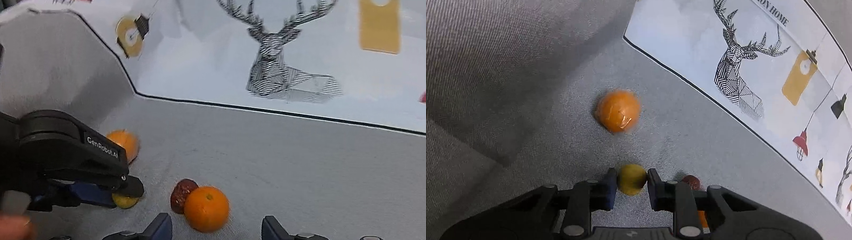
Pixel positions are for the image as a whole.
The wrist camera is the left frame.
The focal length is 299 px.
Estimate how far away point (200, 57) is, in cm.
43.8
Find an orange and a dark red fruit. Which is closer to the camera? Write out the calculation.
Orange: at (206, 209), depth ~ 23.6 cm
Dark red fruit: at (182, 195), depth ~ 26.0 cm
Compare the depths: 23.6 < 26.0
Closer to the camera: orange
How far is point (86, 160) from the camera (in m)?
0.170
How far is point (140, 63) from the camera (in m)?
0.410
